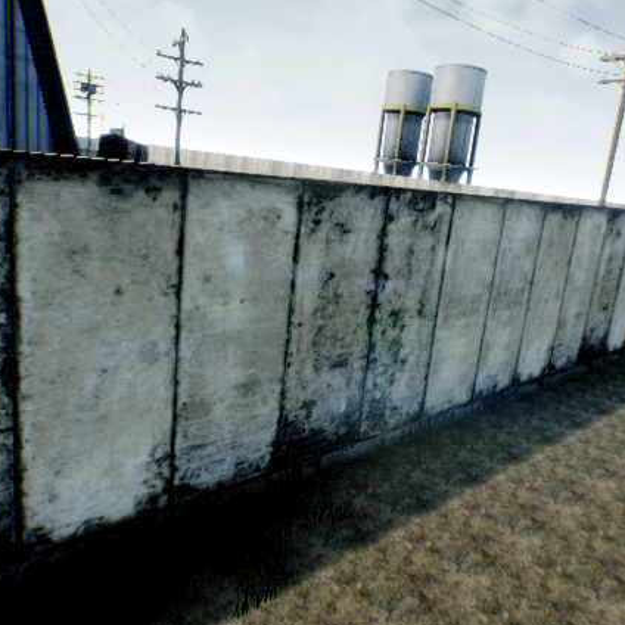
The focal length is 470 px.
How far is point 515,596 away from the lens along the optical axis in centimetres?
491

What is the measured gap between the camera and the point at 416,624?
4584 mm

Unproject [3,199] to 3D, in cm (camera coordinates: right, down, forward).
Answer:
(-220, -83, 354)

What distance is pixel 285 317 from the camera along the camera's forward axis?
206 inches

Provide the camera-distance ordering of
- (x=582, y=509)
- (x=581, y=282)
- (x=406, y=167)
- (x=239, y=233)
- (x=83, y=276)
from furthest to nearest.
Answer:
(x=406, y=167)
(x=581, y=282)
(x=582, y=509)
(x=239, y=233)
(x=83, y=276)

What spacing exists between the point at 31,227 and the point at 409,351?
4.65 m

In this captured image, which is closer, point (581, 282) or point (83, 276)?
point (83, 276)

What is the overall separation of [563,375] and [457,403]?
11.5 ft

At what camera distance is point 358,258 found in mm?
5554

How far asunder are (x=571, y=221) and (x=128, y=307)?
752 cm

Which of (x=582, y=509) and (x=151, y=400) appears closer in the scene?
(x=151, y=400)

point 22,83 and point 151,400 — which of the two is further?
point 22,83

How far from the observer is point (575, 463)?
7125mm

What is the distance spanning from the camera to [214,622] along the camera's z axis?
4.52 m

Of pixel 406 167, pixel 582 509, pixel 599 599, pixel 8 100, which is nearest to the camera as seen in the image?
pixel 599 599

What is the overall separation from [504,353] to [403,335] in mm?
2686

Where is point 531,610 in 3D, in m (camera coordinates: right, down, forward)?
(2.14, 2.85, 4.76)

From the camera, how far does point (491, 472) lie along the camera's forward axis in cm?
678

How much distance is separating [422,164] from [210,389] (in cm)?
3602

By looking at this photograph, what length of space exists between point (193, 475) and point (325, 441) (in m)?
1.67

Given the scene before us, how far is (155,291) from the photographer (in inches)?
172

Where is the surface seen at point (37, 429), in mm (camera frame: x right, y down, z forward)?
(-2218, 923, 4229)

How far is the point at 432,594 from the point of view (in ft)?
16.0
